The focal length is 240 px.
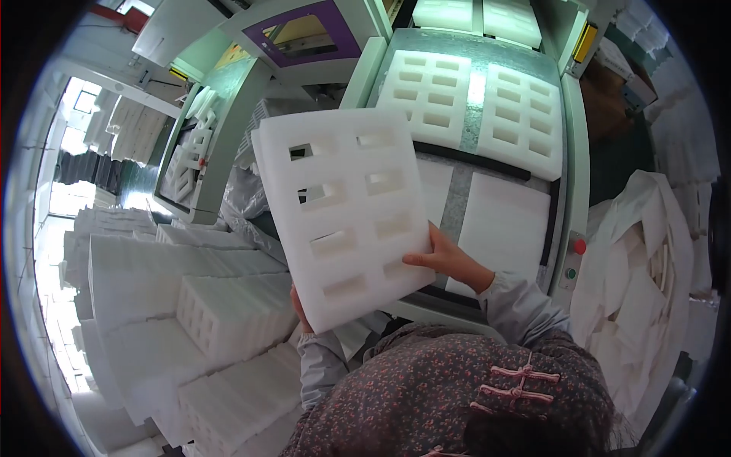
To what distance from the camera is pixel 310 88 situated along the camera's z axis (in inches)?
47.31

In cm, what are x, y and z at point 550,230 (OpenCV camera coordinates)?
(46.7, -1.4, 47.6)

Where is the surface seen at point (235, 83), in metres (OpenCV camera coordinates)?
(-0.736, -0.838, 0.919)

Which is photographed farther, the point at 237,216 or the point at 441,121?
the point at 237,216

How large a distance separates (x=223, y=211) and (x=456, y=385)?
2206 millimetres

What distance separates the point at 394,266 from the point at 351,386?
0.196 m

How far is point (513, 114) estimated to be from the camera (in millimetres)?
464

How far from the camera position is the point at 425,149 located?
1.937ft

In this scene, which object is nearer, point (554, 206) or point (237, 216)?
point (554, 206)

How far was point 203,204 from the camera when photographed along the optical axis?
35.35 inches

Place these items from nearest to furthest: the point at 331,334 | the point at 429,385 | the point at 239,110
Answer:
the point at 429,385
the point at 331,334
the point at 239,110

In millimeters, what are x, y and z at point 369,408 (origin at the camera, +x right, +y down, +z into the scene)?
(-1, 177, 194)

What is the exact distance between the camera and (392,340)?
477 millimetres

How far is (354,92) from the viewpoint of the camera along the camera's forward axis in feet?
2.130

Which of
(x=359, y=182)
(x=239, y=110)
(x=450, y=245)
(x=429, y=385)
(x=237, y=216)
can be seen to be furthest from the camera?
(x=237, y=216)

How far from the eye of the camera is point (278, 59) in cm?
89.4

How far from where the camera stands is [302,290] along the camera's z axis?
323 mm

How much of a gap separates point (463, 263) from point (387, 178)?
0.596 ft

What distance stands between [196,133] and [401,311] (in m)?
1.280

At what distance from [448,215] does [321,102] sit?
1262mm

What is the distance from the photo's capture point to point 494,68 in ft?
1.558

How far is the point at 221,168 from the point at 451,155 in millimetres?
982
